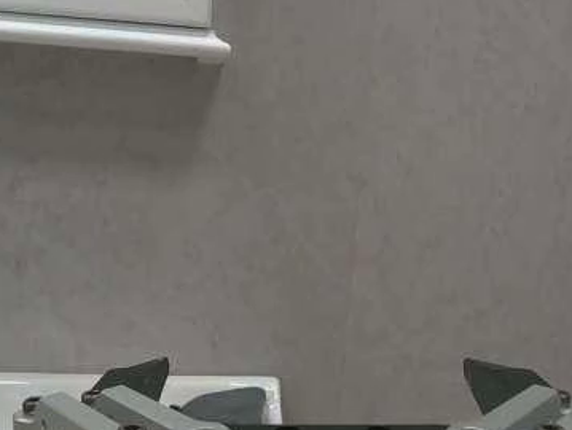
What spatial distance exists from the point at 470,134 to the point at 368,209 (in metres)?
0.14

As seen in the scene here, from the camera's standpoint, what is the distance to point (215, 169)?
669 mm

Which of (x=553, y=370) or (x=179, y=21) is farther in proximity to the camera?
(x=553, y=370)

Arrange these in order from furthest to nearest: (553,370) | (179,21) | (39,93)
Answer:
1. (553,370)
2. (39,93)
3. (179,21)

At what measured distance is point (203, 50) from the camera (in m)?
0.55

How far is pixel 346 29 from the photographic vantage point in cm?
65.9

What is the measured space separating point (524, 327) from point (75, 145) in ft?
1.85

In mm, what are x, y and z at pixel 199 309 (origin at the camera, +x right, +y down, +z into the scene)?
(-98, 108, 696)

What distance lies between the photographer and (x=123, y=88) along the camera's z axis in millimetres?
642

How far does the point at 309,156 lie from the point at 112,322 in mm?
288

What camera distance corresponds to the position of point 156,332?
69.4cm

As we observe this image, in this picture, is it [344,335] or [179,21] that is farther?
[344,335]

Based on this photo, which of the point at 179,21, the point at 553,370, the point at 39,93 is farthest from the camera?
the point at 553,370

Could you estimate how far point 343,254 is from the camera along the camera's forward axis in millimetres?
704

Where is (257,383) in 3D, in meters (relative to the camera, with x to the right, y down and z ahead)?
(-0.033, 0.194, 0.704)

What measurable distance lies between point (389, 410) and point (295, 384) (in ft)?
0.41

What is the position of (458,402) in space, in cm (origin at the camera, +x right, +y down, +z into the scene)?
(21.3, 23.3, 75.5)

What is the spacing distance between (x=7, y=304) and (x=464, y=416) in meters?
0.56

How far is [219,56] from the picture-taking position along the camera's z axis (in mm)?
558

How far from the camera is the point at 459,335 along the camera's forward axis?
2.423ft

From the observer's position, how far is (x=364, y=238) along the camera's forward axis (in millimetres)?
703

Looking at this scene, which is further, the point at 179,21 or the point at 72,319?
the point at 72,319

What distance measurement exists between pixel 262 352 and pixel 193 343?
8.0cm
